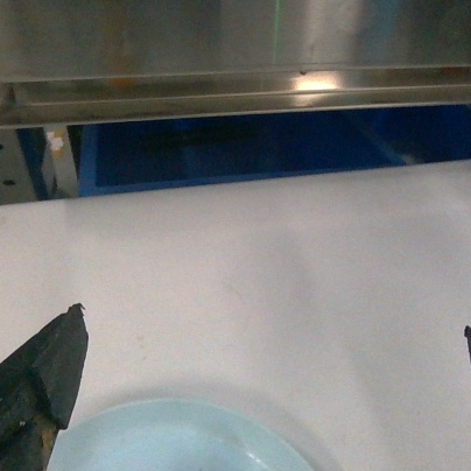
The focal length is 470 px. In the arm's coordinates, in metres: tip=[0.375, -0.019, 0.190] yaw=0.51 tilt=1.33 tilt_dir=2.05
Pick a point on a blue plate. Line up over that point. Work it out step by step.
Blue plate: at (191, 454)
Going straight down, the gripper lands: below the picture
Offset right in the picture: about -0.019 m
Offset up in the picture: about 0.036 m
Picture right, in the arm's axes = (cos(yaw), sin(yaw)) = (cos(0.51), sin(0.51)) = (0.873, 0.488)
Picture up, in the arm's axes = (-sin(yaw), cos(yaw)) = (-0.488, 0.873)
Move = offset right * picture right + offset up * picture up = -0.019 * (0.873, 0.488) + 0.036 * (-0.488, 0.873) = (-0.034, 0.022) m
New position = tip + move = (0.375, -0.019) + (-0.034, 0.022) = (0.341, 0.003) m
Distance to move = sqrt((-0.034)^2 + 0.022^2) = 0.040 m
Lined up already (within 0.02 m)? 0.040 >= 0.02, so no
